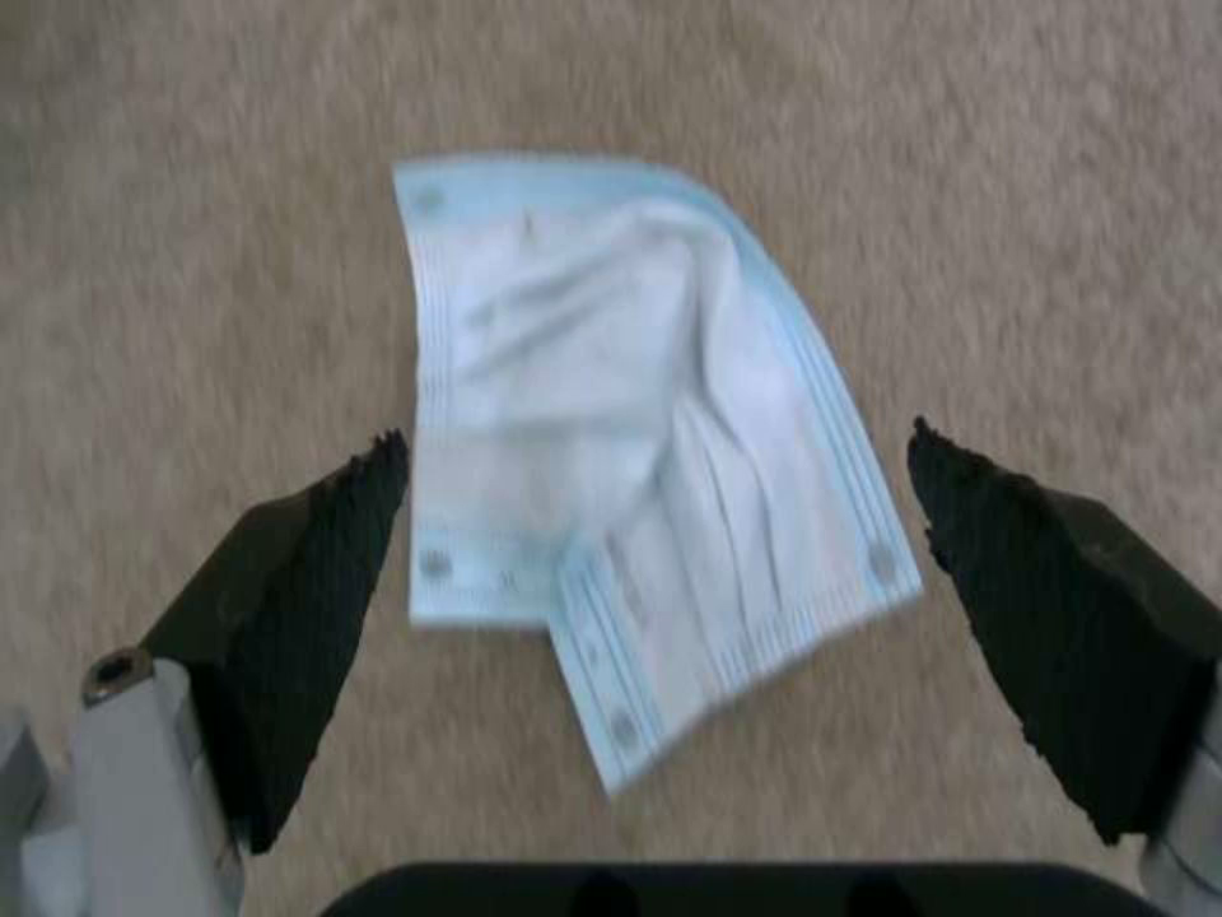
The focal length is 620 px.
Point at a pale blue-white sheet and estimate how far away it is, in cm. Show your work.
Position in the image: (612, 410)
Opposite edges: (409, 542), (794, 290)
Size in the image = sqrt((794 - 409)^2 + (542 - 290)^2) = 460 px
True size: about 10.1 cm
Distance = focal length * true size / size in the image = 620 * 10.1 / 460 = 13.6 cm
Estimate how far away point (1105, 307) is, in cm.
16.8
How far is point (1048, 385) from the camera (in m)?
0.164
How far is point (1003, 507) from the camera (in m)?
0.097
